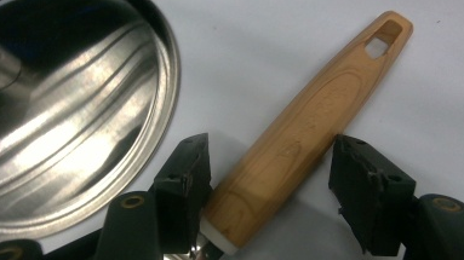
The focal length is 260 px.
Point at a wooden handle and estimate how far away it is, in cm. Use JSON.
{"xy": [288, 150], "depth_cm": 9.6}
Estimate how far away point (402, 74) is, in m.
0.119
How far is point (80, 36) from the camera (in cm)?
13.7
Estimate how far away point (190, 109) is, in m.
0.125
